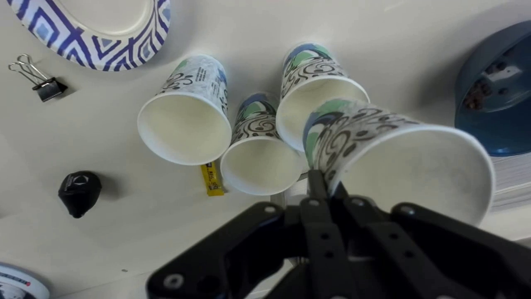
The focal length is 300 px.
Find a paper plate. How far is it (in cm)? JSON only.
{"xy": [109, 49], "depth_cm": 33.5}
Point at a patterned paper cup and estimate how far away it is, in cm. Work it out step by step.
Position in the image: (183, 123)
Opposite edges: (138, 115), (227, 107)
Apparent size = √((227 − 138)² + (115 − 107)²) = 89 px
Physical size ≈ 8.3 cm
Distance from the camera = focal length × physical size / apparent size = 300 × 8.3 / 89 = 28.0 cm
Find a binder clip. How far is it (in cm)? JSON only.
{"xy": [48, 87], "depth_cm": 37.4}
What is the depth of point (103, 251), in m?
0.650
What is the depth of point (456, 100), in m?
0.369
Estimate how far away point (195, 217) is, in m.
0.580
